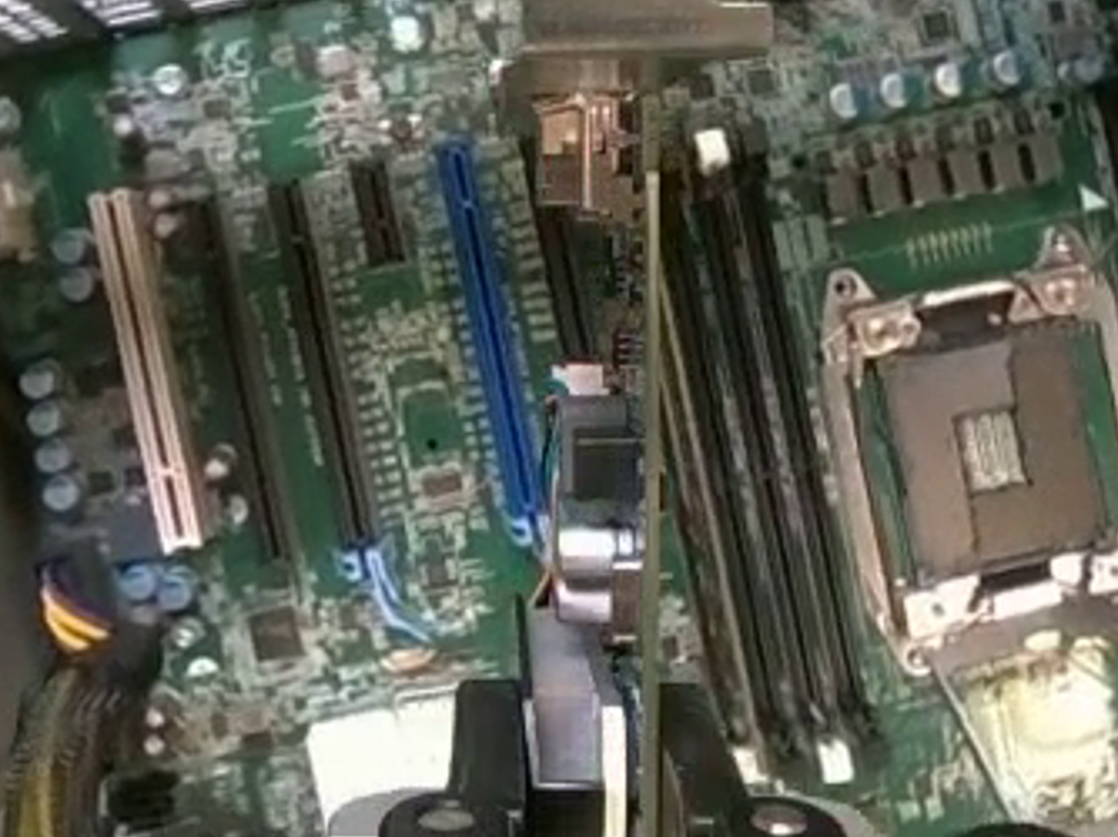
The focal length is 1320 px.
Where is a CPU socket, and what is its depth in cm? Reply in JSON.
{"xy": [979, 400], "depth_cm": 32.3}
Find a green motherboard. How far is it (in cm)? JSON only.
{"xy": [928, 125], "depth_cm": 32.4}
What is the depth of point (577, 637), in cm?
15.0
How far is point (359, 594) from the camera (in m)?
0.321
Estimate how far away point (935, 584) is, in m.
0.322
